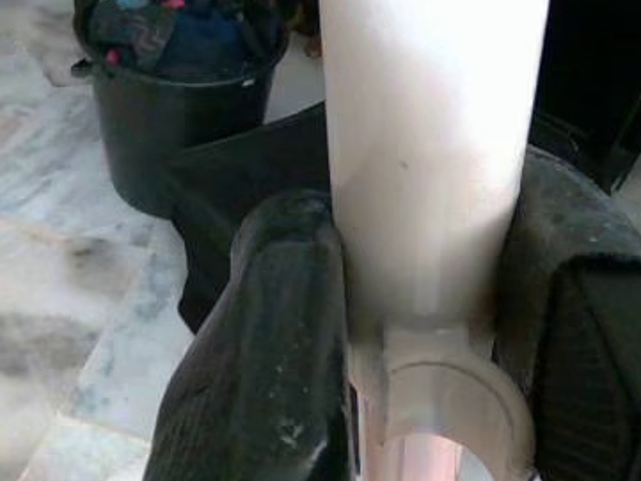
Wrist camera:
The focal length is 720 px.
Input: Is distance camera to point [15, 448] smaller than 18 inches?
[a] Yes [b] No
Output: b
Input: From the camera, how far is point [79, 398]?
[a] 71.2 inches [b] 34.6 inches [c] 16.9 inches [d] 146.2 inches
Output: b
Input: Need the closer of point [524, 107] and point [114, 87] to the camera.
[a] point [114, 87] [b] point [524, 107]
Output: b
